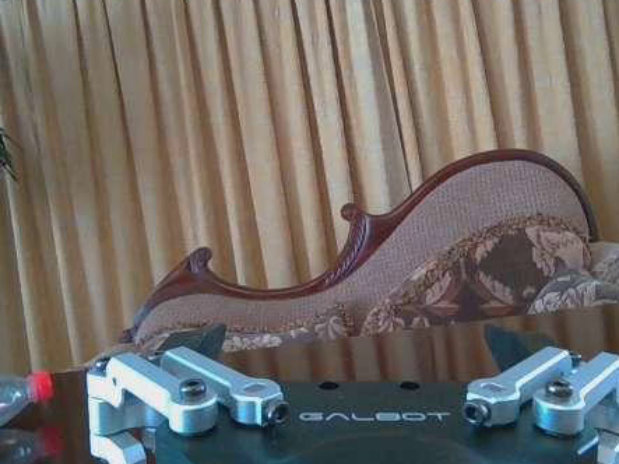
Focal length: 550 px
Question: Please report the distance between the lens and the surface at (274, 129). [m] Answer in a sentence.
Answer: The range from the camera to the surface at (274, 129) is 2.46 metres.

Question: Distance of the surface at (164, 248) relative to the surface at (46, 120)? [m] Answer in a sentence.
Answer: In the real scene, the surface at (46, 120) and the surface at (164, 248) are separated by 0.82 metres, point to point.

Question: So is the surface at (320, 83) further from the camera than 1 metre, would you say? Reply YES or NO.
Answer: YES

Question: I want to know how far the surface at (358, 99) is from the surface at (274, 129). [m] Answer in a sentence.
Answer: The Euclidean distance from the surface at (358, 99) to the surface at (274, 129) measures 0.40 metres.

